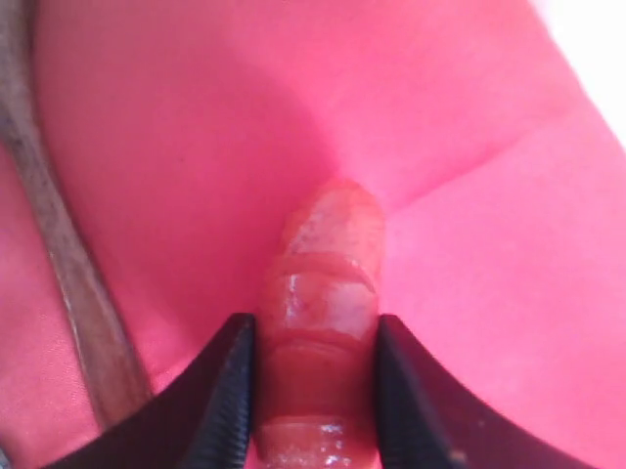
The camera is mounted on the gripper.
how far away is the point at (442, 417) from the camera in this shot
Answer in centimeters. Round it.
approx. 7 centimeters
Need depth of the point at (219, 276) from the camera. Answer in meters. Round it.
approx. 0.12 meters
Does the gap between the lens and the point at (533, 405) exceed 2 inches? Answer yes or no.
yes
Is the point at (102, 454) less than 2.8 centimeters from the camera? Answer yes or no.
no
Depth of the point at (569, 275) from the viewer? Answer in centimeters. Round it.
approx. 13 centimeters
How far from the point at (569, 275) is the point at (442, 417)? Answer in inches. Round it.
approx. 3 inches
